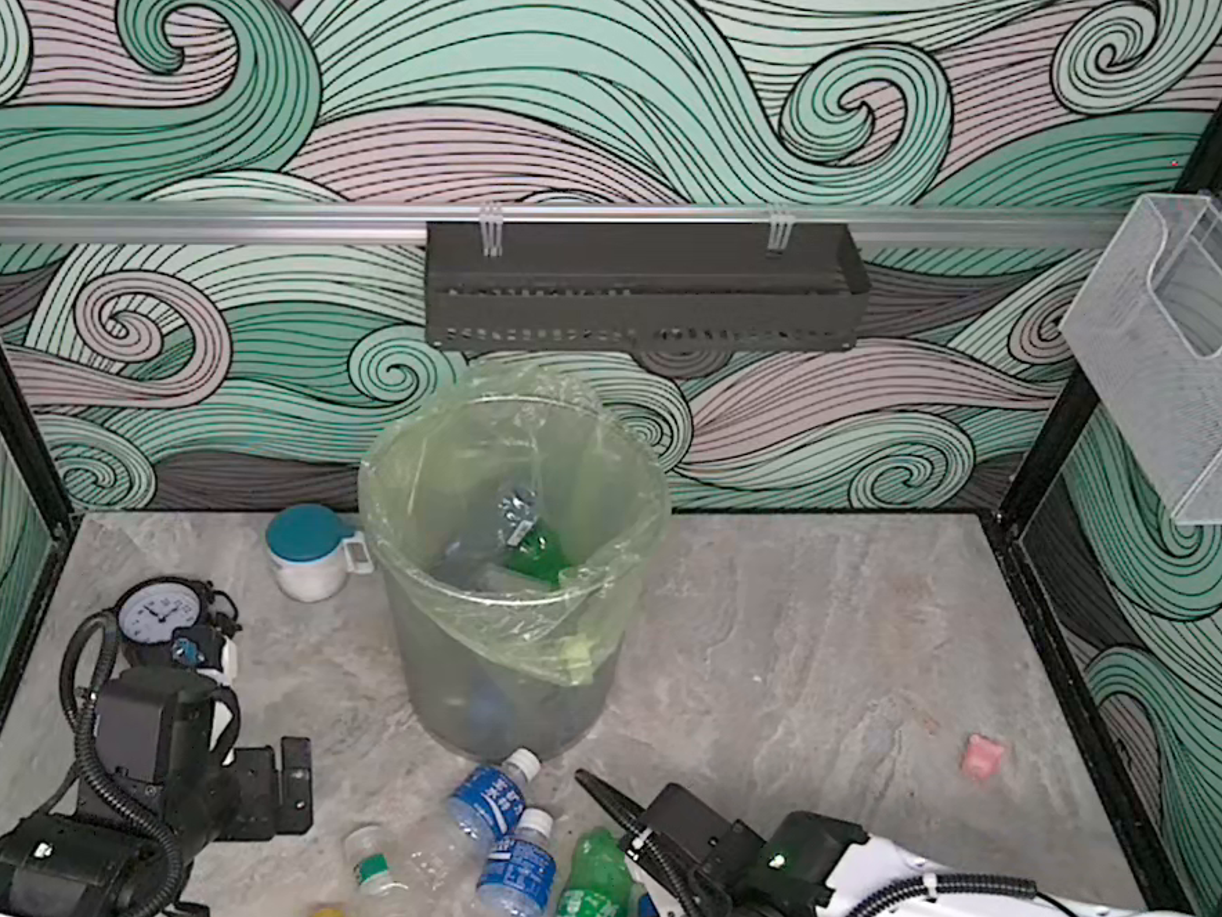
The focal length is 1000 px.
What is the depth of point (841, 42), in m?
0.864
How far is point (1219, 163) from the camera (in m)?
0.904
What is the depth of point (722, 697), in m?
1.066
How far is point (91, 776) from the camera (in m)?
0.562
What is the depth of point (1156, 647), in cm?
102.8
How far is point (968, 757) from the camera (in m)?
1.003
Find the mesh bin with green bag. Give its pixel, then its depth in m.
(523, 670), 0.845 m
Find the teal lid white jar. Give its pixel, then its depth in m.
(313, 553), 1.093 m
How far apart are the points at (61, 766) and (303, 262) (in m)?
0.567
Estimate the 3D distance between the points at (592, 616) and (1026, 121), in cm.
61.1
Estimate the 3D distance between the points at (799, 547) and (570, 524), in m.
0.348
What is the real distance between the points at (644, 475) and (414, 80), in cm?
40.4
